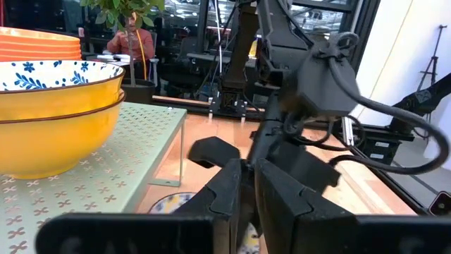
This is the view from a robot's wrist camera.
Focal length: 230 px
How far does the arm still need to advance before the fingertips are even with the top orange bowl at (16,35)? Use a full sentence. To be level with the top orange bowl at (16,35), the gripper must still advance 15.2 centimetres.
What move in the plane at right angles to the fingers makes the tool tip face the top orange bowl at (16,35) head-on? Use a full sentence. You point straight at the top orange bowl at (16,35) after moving 22.6 centimetres to the left and 6.6 centimetres up.
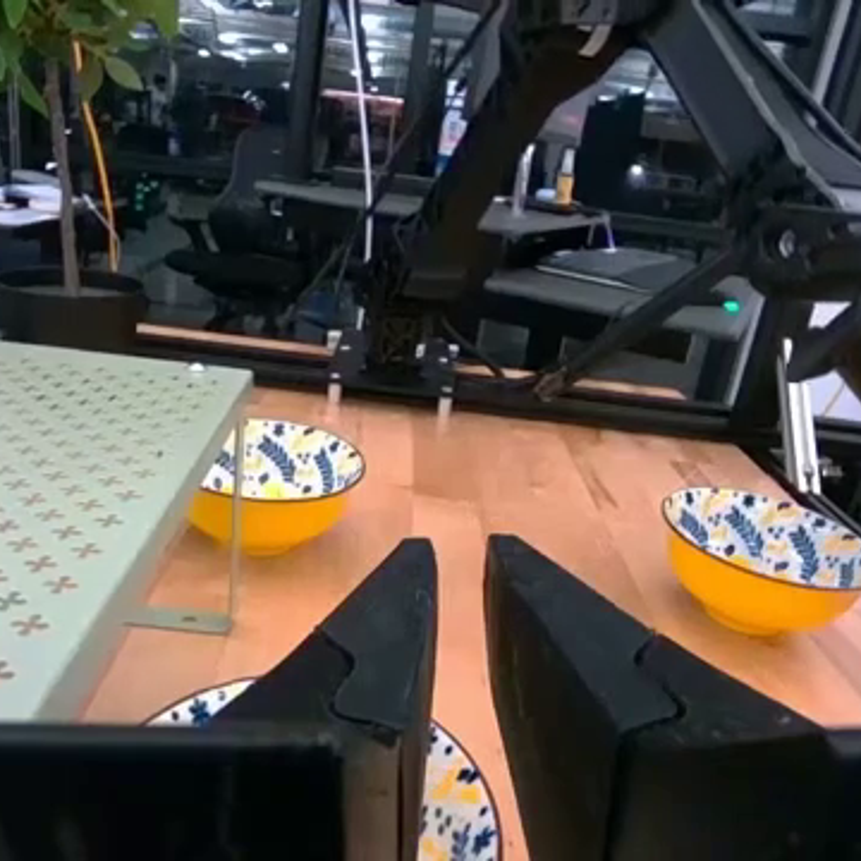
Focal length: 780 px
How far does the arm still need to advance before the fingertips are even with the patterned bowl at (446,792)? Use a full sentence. To be level with the patterned bowl at (446,792), the gripper must still advance 9.4 centimetres.
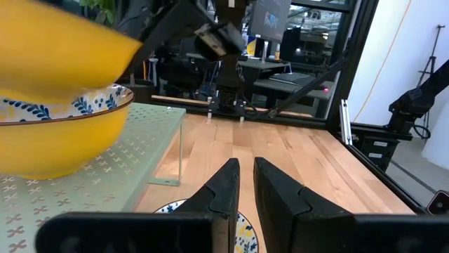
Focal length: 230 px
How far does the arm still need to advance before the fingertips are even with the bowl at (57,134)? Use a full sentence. To be level with the bowl at (57,134), the gripper must still advance 3.1 centimetres.
